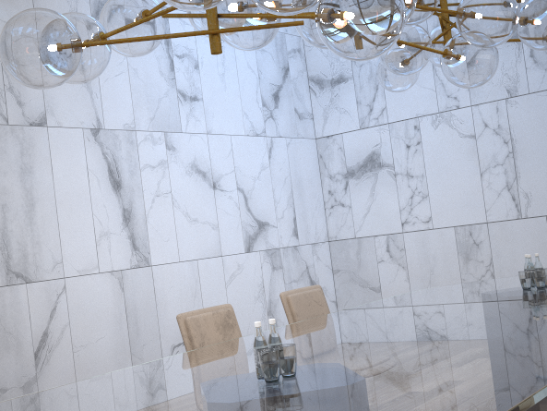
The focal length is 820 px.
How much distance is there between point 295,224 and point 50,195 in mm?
3426

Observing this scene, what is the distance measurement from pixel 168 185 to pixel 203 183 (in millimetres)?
507

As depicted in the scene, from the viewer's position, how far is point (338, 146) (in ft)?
31.9

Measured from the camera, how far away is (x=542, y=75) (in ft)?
27.2

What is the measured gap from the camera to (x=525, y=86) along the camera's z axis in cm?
838

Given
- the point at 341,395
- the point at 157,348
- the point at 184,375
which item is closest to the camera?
the point at 341,395

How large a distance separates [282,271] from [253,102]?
6.17ft

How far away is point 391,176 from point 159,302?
3260 millimetres

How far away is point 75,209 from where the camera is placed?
6828 mm

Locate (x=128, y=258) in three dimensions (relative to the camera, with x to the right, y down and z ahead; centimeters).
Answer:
(-129, 47, 724)

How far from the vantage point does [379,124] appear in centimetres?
939

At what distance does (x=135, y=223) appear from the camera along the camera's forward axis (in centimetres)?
735

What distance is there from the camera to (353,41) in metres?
2.51

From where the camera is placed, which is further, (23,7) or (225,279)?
(225,279)

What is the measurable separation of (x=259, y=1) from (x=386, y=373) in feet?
4.38

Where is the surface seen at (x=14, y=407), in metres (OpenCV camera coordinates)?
(-0.98, 0.77, 3.08)

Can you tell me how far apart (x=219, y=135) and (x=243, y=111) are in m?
0.55

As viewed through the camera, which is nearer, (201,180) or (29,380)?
(29,380)

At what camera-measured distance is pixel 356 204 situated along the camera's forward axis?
961cm

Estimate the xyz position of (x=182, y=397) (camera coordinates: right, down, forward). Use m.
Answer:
(-0.32, 0.67, 2.87)

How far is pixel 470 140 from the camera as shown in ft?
28.7

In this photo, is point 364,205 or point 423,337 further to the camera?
point 364,205

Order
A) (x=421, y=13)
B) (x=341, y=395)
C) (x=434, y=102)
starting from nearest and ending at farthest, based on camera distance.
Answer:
(x=341, y=395)
(x=421, y=13)
(x=434, y=102)
